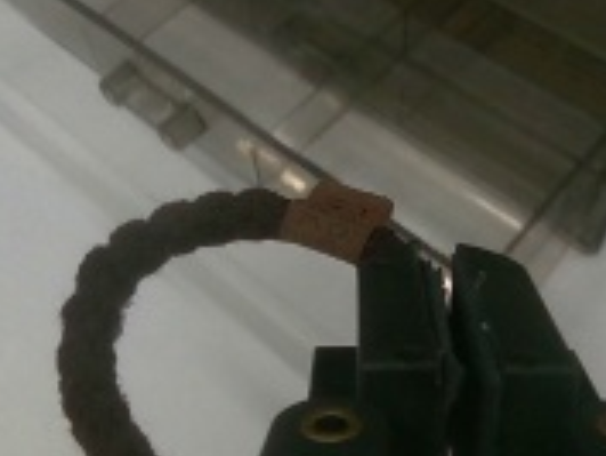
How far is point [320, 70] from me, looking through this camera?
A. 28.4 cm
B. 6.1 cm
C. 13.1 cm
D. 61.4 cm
A

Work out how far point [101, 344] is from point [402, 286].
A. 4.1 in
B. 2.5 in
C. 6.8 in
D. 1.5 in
D

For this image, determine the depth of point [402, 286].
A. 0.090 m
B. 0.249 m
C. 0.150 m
A

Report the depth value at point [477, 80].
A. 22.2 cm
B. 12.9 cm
A

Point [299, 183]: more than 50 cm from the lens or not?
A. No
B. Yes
A

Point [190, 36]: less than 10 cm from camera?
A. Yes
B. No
B

